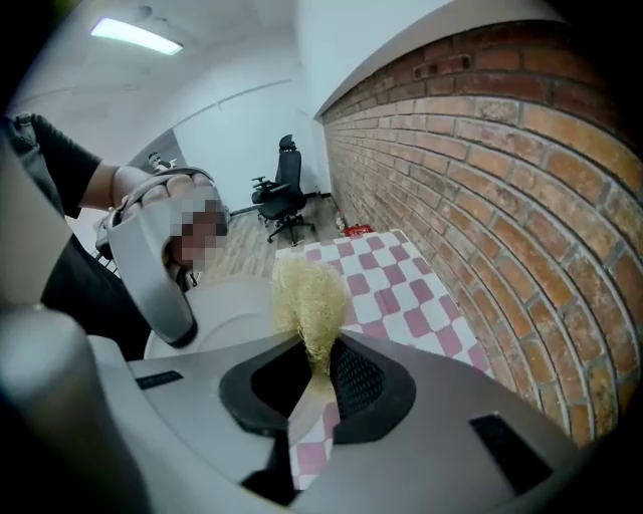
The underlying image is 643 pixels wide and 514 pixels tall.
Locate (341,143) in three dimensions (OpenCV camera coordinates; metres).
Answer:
(0.217, -1.163, 1.357)

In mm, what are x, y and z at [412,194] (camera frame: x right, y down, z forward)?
(369, -242, 527)

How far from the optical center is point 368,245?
0.63 meters

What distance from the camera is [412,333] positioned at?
1.150ft

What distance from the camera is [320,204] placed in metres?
2.73

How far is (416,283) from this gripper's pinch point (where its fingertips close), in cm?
48.6

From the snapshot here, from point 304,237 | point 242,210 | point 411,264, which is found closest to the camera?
point 411,264

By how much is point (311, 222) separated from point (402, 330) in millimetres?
2106

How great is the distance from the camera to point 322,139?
2226mm

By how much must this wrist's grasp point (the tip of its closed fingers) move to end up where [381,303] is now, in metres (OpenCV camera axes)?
(0.194, 0.097, 0.327)

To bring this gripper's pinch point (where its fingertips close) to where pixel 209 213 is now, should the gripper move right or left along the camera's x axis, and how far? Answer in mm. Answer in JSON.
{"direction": "left", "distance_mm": 76}

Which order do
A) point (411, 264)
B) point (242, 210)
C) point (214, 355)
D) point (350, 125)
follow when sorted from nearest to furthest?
point (214, 355), point (411, 264), point (350, 125), point (242, 210)

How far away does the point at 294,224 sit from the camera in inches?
85.72

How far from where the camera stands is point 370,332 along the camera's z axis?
378 millimetres

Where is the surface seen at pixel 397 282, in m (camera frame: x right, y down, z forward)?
(0.261, 0.094, 0.476)

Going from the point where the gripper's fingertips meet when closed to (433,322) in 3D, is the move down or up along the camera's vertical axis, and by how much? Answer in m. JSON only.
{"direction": "down", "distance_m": 0.144}

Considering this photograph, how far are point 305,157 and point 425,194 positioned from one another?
2.61 meters

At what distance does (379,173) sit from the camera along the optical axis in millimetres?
764

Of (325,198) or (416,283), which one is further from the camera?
(325,198)

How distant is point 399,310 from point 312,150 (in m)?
2.86

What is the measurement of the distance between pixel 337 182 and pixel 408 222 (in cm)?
175.0

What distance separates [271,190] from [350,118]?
38.43 inches

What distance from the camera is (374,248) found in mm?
611

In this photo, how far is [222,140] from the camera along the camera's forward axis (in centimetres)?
200.9

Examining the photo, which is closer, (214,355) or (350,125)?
(214,355)

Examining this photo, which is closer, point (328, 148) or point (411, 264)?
point (411, 264)

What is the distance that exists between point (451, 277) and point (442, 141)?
1.370 feet
